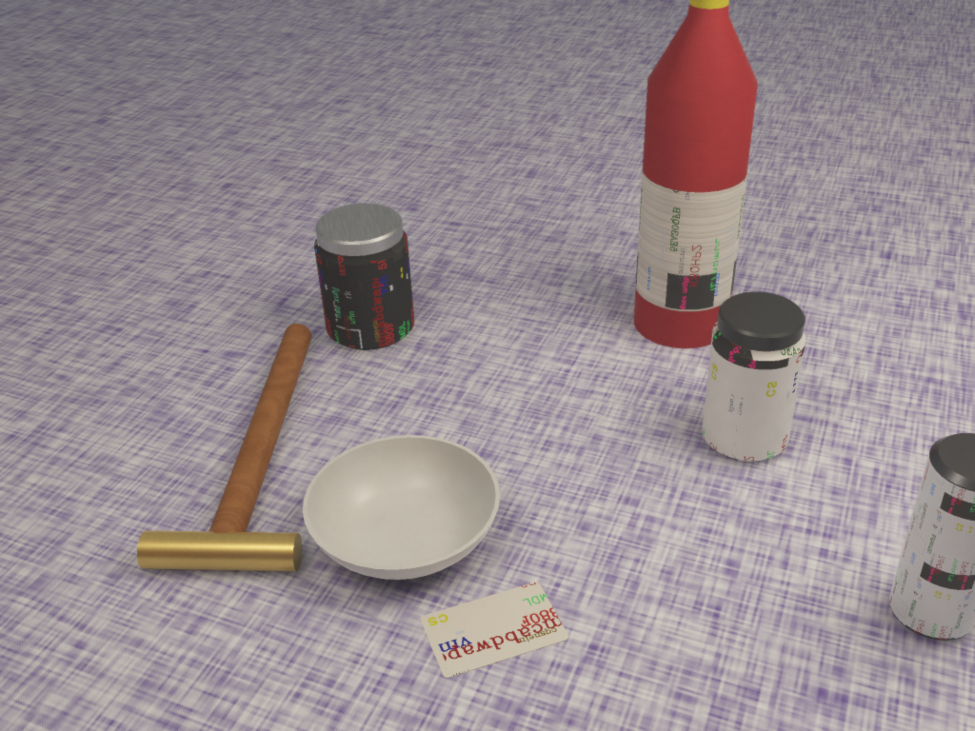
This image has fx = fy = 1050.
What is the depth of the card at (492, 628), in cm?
70.3
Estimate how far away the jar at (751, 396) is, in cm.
80.3
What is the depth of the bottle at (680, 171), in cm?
86.5
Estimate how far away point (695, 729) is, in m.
0.625
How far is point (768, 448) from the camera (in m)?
0.807
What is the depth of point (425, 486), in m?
0.795
